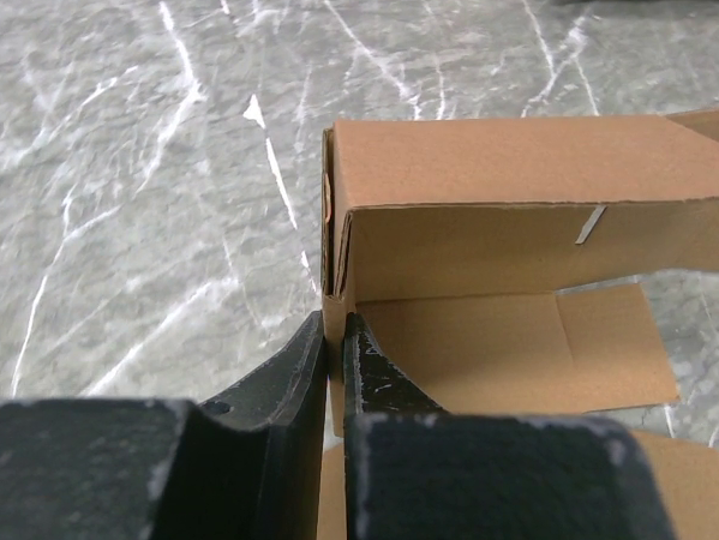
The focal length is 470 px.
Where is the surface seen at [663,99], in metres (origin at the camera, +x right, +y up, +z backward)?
(0.198, 0.111, -0.303)

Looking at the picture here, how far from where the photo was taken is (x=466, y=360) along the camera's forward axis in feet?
0.691

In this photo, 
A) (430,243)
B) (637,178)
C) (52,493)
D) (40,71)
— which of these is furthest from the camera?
(40,71)

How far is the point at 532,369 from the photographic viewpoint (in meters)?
0.211

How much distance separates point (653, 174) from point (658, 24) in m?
0.310

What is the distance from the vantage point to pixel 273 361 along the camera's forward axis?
0.330 ft

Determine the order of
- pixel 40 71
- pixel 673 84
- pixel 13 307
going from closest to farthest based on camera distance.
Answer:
pixel 13 307
pixel 40 71
pixel 673 84

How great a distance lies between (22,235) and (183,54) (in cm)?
14.8

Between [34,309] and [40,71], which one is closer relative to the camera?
[34,309]

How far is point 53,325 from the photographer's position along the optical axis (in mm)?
209

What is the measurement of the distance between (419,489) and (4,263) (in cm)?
26.0

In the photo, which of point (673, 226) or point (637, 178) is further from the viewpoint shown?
point (673, 226)

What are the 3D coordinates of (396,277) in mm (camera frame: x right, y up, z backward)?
(16, -3, -206)

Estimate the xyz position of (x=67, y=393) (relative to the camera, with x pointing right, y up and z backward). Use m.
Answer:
(-0.123, -0.052, -0.196)

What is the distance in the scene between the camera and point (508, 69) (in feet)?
1.011

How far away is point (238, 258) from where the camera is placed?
9.07 inches

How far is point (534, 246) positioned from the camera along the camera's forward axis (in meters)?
0.200

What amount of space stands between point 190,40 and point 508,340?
0.886 feet

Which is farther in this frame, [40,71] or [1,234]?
[40,71]

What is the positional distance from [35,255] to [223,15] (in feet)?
0.660

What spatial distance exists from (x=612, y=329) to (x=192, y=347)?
0.637 feet

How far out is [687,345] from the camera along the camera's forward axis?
8.77 inches

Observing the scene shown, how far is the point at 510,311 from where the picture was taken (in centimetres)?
22.2
